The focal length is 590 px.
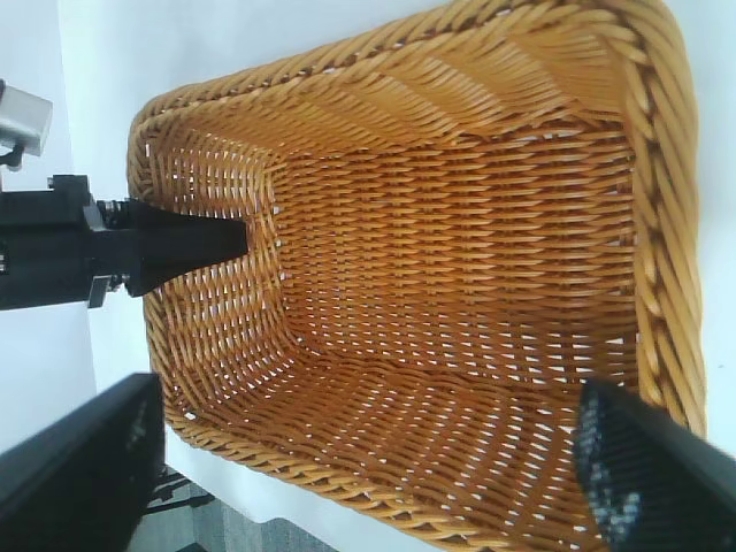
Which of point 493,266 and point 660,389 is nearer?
point 660,389

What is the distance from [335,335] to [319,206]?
3.25 inches

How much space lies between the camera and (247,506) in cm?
54.1

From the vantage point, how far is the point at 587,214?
0.254 m

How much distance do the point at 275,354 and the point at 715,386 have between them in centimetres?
24.5

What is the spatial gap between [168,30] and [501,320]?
411 mm

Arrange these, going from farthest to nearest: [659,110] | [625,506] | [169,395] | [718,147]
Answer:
[169,395] → [718,147] → [659,110] → [625,506]

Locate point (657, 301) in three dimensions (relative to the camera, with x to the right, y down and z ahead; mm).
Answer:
(80, 10, 172)

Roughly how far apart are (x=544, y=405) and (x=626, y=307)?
2.34 inches

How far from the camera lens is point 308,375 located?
0.357 meters

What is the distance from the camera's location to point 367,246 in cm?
34.1

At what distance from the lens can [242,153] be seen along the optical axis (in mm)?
353

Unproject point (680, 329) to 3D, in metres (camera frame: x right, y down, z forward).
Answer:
(0.086, 0.018, 0.170)

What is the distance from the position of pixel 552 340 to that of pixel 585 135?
0.094m

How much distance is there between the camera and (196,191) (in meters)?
0.334

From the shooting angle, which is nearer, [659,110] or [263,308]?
[659,110]

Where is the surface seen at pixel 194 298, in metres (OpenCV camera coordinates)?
(-0.109, 0.019, 0.336)

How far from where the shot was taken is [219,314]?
350 mm

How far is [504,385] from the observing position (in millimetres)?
290

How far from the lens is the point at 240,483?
544 mm

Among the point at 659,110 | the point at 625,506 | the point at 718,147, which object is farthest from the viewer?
the point at 718,147

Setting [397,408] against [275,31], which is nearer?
[397,408]

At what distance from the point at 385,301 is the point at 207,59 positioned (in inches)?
10.96
